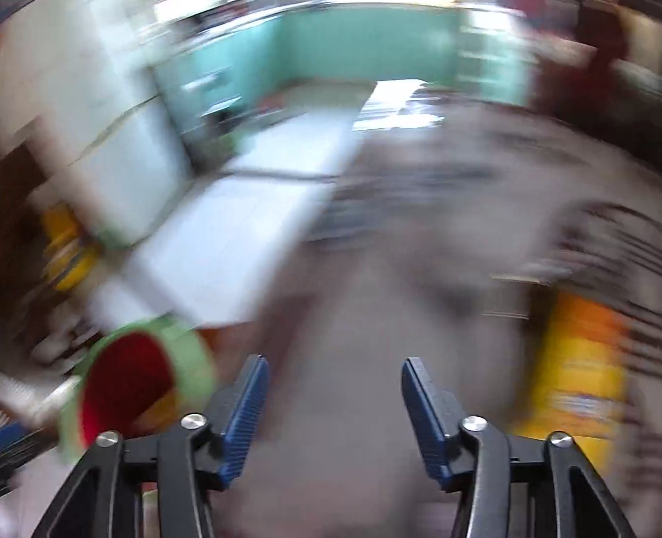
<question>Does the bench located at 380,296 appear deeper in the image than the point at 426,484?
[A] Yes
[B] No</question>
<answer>[A]</answer>
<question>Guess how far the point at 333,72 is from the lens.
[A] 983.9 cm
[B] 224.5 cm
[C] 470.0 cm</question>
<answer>[B]</answer>
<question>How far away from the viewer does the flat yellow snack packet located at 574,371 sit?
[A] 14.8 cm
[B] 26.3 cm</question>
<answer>[A]</answer>
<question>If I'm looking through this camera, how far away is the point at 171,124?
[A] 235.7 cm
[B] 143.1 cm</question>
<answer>[B]</answer>
